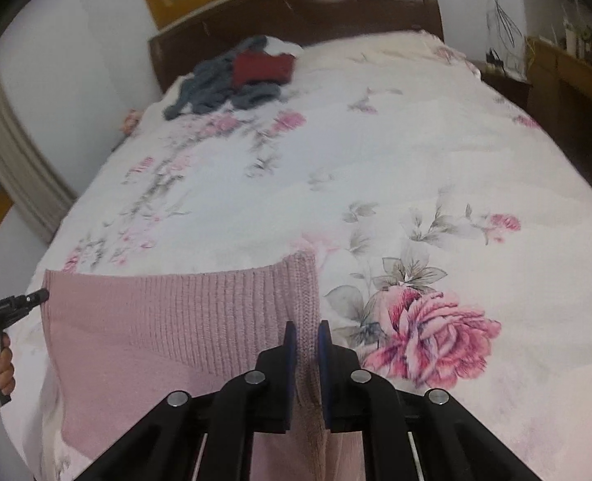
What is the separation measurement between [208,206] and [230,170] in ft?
0.346

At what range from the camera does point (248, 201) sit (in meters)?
0.427

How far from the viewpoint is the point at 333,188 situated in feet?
1.212

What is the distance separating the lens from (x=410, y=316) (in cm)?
21.4

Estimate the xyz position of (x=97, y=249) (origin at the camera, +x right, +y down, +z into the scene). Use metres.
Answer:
(-0.516, 0.009, 0.508)

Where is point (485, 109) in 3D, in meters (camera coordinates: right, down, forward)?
(0.473, -0.351, 0.442)

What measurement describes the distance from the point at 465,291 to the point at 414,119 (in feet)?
1.292

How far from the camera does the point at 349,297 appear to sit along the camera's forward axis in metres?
0.253

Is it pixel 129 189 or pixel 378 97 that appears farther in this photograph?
pixel 129 189

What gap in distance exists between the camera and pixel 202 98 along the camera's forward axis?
856 millimetres

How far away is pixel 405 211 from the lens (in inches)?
11.76

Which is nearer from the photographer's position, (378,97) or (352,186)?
(352,186)

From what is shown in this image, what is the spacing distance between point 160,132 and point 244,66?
436 mm

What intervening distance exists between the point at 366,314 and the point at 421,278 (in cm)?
6.9

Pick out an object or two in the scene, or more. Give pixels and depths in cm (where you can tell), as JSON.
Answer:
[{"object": "bed", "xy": [429, 156], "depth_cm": 35.5}, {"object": "dark headboard", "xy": [306, 19]}, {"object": "pink ribbed knit garment", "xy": [174, 316]}]

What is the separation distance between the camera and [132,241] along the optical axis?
1.551 ft

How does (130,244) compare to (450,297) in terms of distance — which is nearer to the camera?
(450,297)

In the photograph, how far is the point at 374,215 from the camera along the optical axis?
31.0 centimetres
